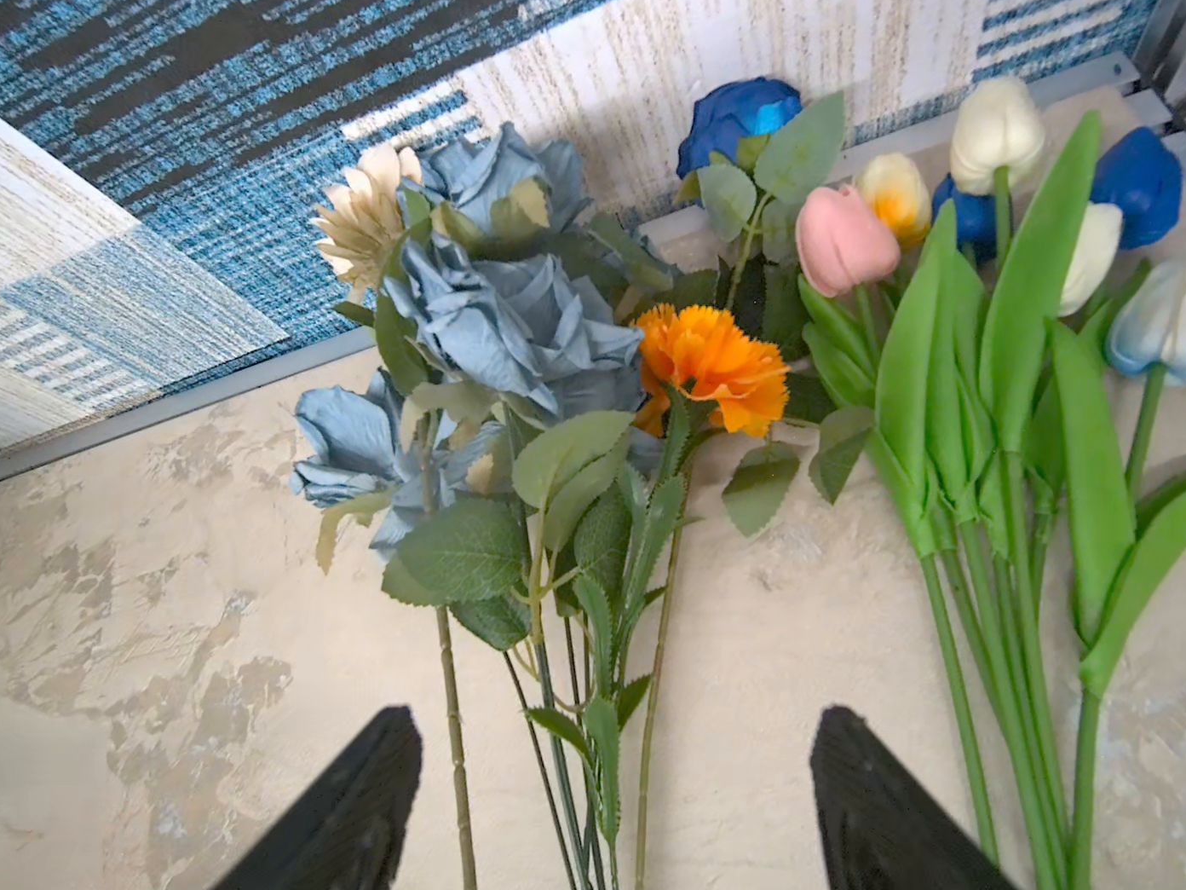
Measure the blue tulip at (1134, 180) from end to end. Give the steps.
Physical size ≈ 4.0 cm
Endpoints: (1112, 145), (1167, 233)
Size in pixels = √((1167 − 1112)² + (233 − 145)²) = 104 px
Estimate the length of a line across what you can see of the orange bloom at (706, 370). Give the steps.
Physical size ≈ 5.5 cm
Endpoints: (642, 369), (785, 372)
Size in pixels = √((785 − 642)² + (372 − 369)²) = 143 px
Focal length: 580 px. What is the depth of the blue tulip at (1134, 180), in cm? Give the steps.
Distance = focal length × physical size / size in pixels = 580 × 4.0 / 104 = 22.3 cm
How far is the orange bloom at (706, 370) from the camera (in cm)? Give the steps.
Distance = focal length × physical size / size in pixels = 580 × 5.5 / 143 = 22.3 cm
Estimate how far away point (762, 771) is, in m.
0.223
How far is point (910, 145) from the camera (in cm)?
31.8
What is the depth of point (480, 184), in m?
0.221
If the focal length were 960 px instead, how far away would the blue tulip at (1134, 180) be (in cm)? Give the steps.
Distance = focal length × physical size / size in pixels = 960 × 4.0 / 104 = 36.9 cm
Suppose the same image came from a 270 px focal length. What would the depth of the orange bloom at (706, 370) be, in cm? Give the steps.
Distance = focal length × physical size / size in pixels = 270 × 5.5 / 143 = 10.4 cm
